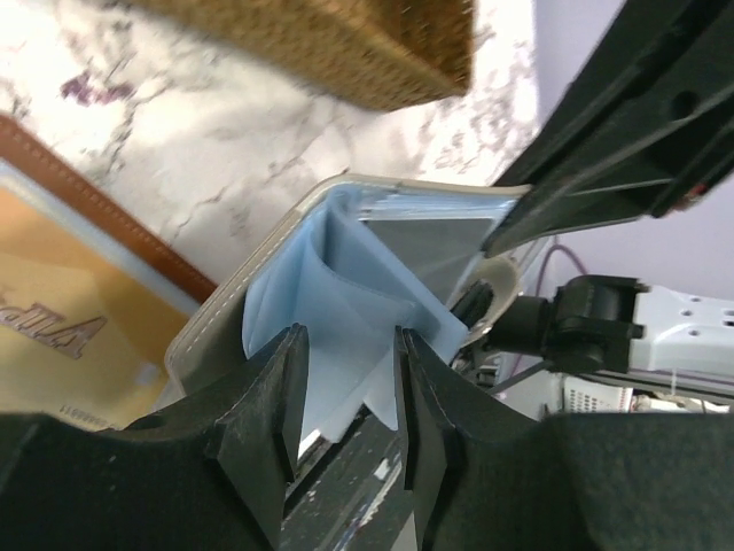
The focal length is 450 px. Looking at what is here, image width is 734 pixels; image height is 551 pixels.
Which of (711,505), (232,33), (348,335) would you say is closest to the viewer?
(711,505)

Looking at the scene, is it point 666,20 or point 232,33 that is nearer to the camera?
point 666,20

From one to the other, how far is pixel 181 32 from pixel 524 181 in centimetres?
15.1

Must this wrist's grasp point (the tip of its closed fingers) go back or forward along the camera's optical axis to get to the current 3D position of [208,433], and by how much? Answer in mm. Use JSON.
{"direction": "back", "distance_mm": 84}

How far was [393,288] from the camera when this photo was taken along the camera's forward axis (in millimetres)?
141

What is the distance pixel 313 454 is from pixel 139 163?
196 millimetres

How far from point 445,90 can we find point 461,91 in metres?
0.013

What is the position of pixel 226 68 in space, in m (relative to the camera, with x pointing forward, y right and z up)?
(0.202, -0.065, 0.096)

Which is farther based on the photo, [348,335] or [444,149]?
[444,149]

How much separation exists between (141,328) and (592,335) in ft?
1.188

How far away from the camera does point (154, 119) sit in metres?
0.176

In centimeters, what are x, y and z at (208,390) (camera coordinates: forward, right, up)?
(9.1, -3.3, -2.2)

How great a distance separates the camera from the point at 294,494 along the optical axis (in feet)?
0.886

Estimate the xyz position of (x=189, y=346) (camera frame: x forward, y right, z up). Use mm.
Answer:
(128, -52, -19)

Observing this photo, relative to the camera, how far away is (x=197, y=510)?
0.197 ft

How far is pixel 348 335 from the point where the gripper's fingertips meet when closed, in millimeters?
3

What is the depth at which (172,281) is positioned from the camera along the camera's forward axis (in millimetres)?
179

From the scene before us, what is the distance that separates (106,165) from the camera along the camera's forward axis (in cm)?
16.3

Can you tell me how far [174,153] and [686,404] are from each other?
1.435 m

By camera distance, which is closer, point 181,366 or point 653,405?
point 181,366

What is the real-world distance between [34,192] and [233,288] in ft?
0.230

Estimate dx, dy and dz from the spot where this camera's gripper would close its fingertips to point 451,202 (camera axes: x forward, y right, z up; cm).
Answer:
(0.9, 3.5, 4.6)

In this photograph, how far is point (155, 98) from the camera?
176mm

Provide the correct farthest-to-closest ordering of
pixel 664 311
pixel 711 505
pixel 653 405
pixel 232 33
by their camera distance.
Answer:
pixel 653 405
pixel 664 311
pixel 232 33
pixel 711 505

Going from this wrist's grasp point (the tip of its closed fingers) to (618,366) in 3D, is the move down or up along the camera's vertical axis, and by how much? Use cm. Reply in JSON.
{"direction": "down", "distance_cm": 5.8}

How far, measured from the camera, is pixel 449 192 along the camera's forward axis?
0.157m

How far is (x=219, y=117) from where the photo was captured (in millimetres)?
201
